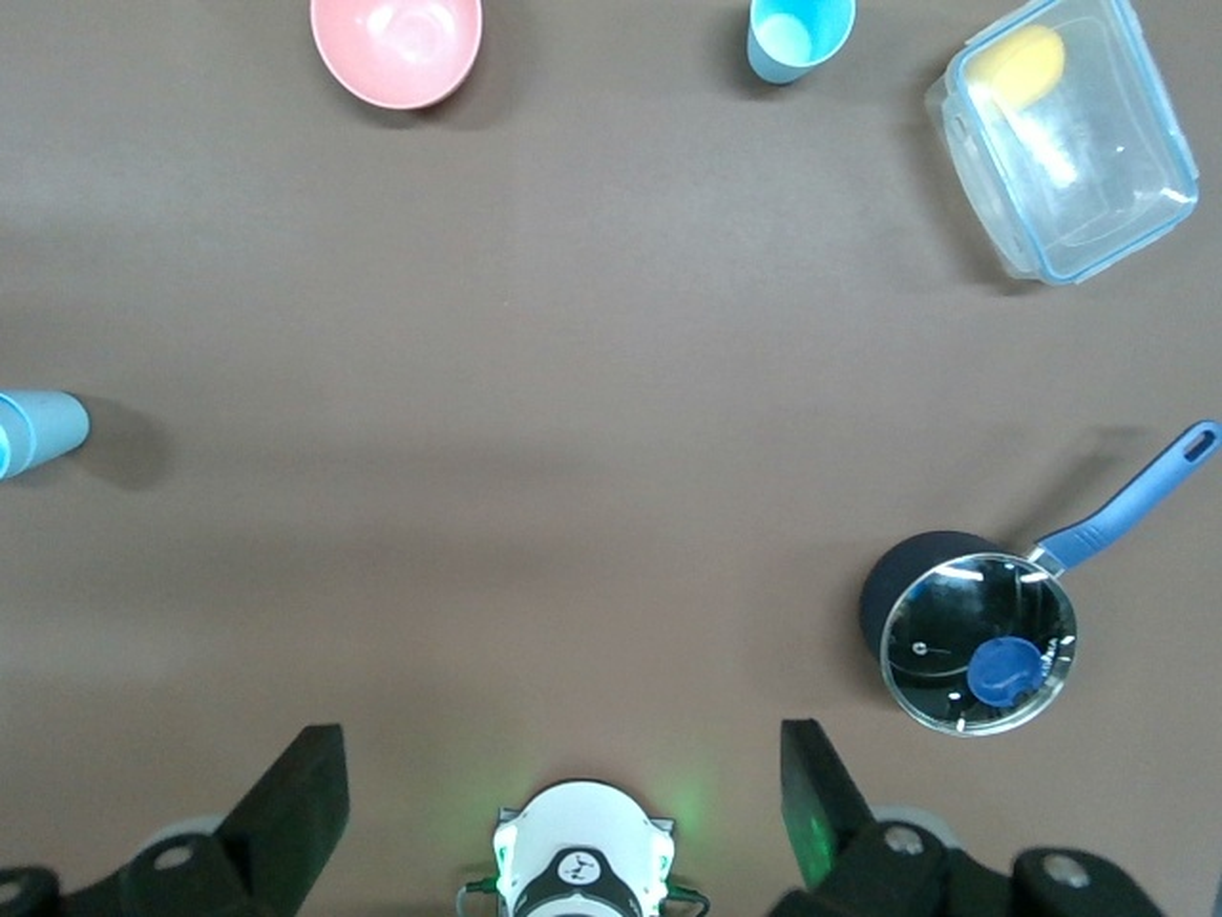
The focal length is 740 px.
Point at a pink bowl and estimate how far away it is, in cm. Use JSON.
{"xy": [396, 52], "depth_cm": 62.1}
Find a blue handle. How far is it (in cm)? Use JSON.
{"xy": [1072, 545], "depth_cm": 61.8}
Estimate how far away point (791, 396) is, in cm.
67.8
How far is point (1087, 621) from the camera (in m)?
0.71
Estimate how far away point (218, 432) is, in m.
0.70
